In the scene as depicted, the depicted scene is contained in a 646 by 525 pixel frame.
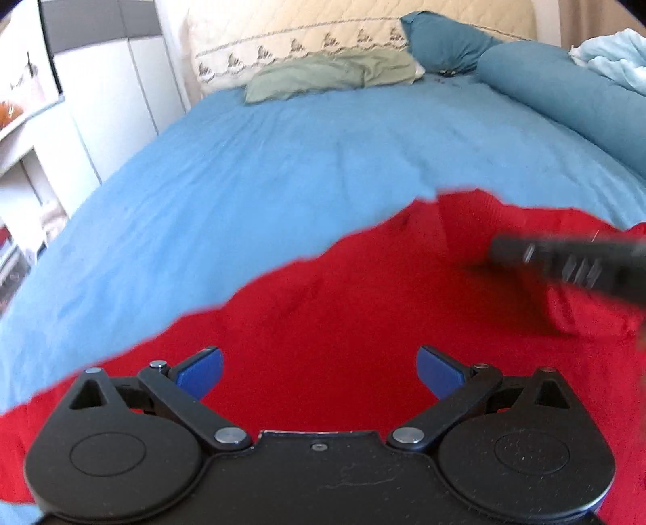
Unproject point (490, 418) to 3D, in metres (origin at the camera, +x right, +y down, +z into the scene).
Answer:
(0.043, 0.035, 0.061)

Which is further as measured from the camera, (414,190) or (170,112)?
(170,112)

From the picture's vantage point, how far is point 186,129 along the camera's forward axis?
76.3 cm

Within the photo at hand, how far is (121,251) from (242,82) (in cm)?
126.7

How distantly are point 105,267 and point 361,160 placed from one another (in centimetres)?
38.3

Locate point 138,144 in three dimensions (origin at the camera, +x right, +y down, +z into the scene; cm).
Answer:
(-74.2, -55.7, 98.2)

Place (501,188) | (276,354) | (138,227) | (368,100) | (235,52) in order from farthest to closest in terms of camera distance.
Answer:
(235,52) > (368,100) > (138,227) > (501,188) > (276,354)

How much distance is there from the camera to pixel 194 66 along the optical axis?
1139 mm

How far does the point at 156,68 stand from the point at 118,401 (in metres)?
1.645

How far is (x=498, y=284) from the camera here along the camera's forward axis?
0.214 m

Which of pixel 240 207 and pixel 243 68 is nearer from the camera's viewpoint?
pixel 240 207

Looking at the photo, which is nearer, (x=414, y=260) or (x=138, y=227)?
(x=414, y=260)

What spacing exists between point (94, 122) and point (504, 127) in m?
1.186

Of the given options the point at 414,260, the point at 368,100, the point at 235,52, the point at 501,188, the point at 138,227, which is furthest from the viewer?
the point at 235,52

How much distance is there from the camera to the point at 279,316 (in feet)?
0.748

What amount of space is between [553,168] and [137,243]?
0.624 meters

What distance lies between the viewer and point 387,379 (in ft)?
0.589

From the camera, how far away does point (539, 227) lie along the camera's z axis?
0.247 meters

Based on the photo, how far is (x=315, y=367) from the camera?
19.3 centimetres

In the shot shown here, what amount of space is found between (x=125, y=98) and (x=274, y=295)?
3.998 feet

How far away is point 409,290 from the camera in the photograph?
0.226 meters

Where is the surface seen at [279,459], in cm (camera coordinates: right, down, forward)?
(-0.8, 3.7, 5.4)

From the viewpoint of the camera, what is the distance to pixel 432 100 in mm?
658
